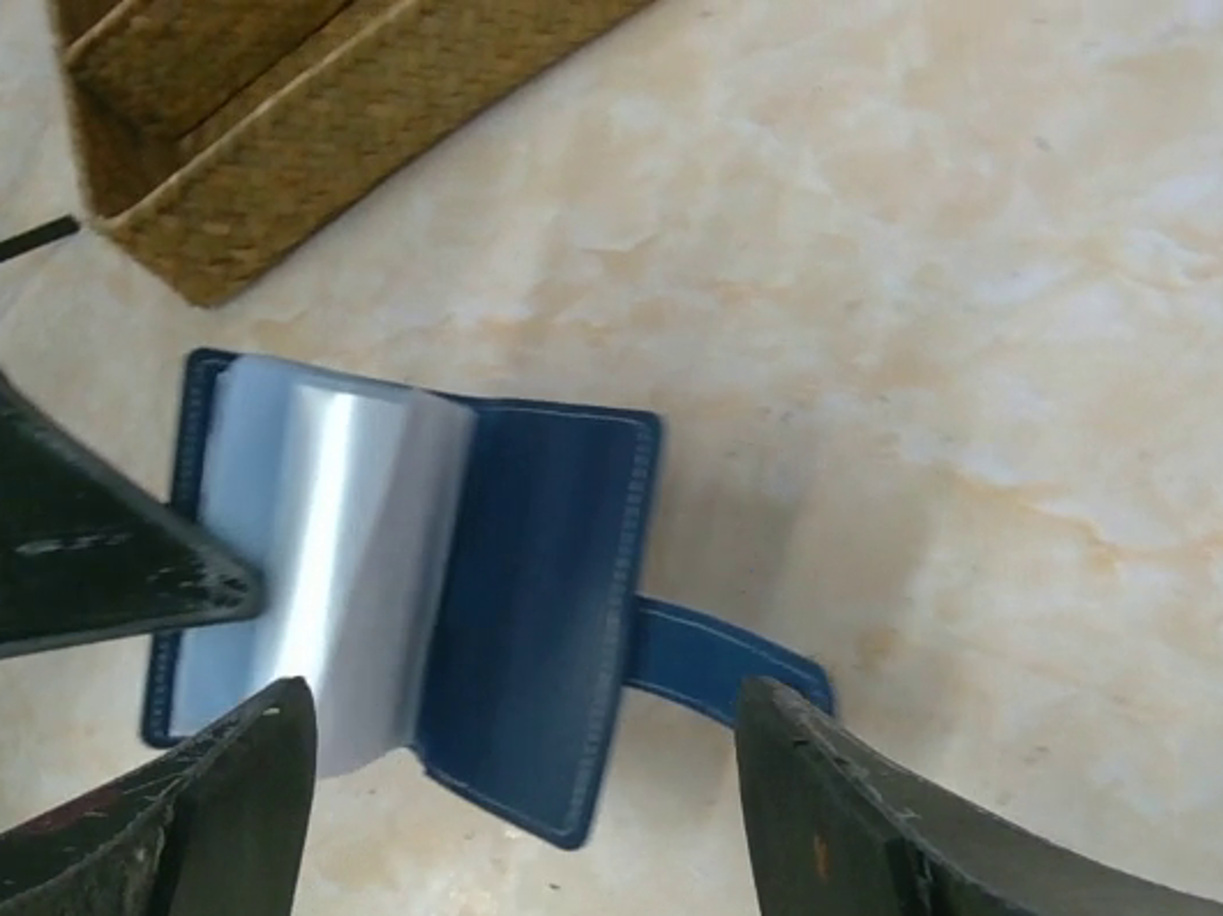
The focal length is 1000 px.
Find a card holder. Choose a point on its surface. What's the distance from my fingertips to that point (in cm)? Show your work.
Where the fingertips would meet: at (525, 698), depth ≈ 14.9 cm
Card holder: at (467, 621), depth ≈ 25.8 cm
Forward = object depth - fingertip depth = 25.8 - 14.9 = 10.9 cm
Right of the fingertips ≈ -1.8 cm
Down from the fingertips ≈ -0.5 cm
Distance = √(forward² + right² + down²) = √(10.9² + (-1.8)² + (-0.5)²) = 11.1 cm
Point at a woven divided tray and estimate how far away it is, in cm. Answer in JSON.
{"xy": [208, 70], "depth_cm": 43.3}
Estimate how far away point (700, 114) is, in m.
0.338
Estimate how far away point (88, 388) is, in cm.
45.1
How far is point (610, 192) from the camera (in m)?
0.348
